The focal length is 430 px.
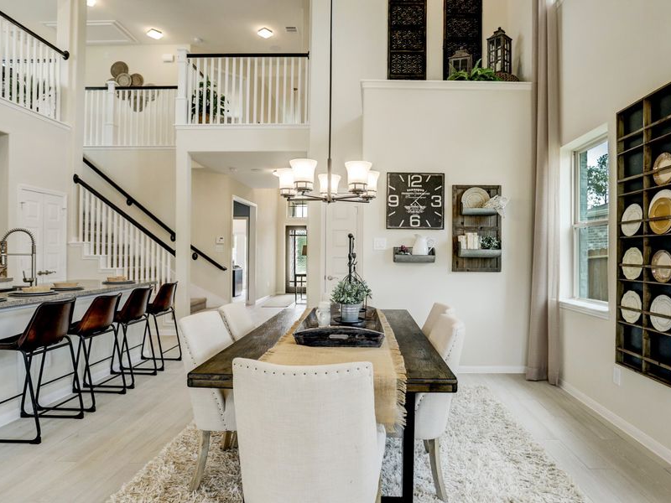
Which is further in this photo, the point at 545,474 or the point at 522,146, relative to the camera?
the point at 522,146

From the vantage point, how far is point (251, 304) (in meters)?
9.62

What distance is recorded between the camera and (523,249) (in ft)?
13.3

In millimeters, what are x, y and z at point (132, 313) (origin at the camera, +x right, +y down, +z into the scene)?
(-1812, 556, 4015)

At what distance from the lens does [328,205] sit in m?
5.27

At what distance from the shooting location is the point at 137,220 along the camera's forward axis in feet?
24.4

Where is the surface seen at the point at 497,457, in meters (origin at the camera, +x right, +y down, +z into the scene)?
(0.93, 1.18, 2.38)

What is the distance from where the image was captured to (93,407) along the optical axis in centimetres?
331

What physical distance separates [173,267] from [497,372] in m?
4.77

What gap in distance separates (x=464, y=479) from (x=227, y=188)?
23.2ft

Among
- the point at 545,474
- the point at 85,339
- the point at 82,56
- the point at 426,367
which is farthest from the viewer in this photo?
the point at 82,56

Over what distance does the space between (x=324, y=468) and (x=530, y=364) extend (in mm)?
3135

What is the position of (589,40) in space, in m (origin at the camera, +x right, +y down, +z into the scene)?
(1.98, -1.65, 3.20)

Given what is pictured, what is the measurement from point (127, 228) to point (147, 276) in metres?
0.72

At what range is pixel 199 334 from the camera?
7.15ft

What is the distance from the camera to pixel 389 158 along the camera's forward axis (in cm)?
419

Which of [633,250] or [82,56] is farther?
[82,56]

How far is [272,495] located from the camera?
1409 millimetres

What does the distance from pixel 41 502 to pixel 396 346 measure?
182cm

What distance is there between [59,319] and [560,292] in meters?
3.91

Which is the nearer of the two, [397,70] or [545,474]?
[545,474]

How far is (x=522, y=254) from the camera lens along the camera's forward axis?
4.05 m

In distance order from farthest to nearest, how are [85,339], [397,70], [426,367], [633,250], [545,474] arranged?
[397,70] > [85,339] > [633,250] > [545,474] > [426,367]
